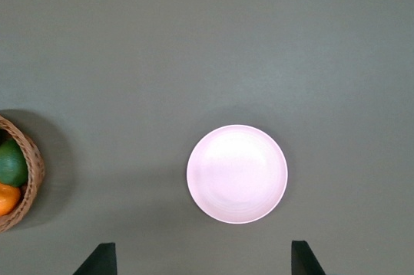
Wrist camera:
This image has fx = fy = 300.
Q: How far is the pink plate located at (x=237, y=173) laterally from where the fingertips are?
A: Measured left/right from the fingertips, the pink plate located at (x=237, y=173) sits 4.3 cm right.
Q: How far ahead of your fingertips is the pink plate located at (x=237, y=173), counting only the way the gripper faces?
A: The remaining forward travel before the fingers are even with the pink plate located at (x=237, y=173) is 43.2 cm.
